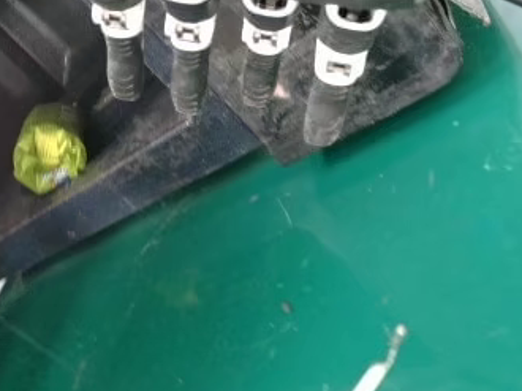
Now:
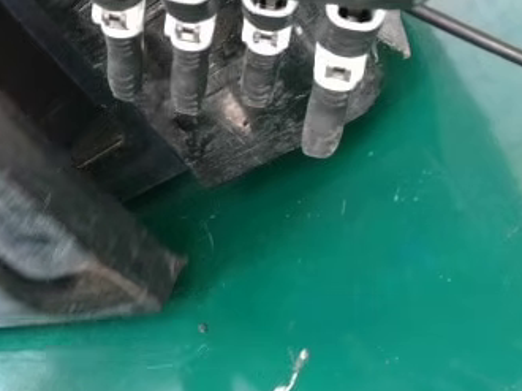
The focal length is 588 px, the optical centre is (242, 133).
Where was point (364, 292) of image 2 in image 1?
[461, 263]
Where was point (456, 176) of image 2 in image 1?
out of view
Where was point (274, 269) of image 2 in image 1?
[361, 244]
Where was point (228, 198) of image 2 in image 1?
[303, 174]
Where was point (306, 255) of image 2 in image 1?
[394, 229]
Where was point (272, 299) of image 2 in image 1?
[361, 275]
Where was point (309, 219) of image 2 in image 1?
[394, 192]
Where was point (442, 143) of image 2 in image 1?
out of view
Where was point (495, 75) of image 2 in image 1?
out of view
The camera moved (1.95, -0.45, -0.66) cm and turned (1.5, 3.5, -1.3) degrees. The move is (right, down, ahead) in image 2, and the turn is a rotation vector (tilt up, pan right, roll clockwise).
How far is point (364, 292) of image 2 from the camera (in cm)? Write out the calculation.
In image 1: (461, 263)
Lens distortion: too large to triangulate
Estimated depth ~ 20.5 cm
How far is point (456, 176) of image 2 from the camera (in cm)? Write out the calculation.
In image 1: out of view, so can't triangulate
Estimated depth ~ 21.7 cm
